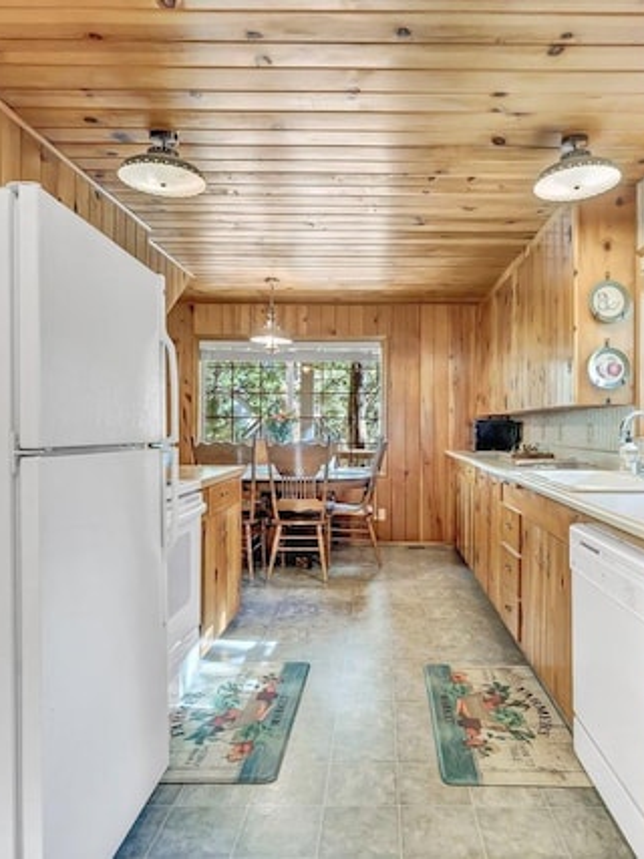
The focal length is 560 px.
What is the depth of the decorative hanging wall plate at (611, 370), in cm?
274.8
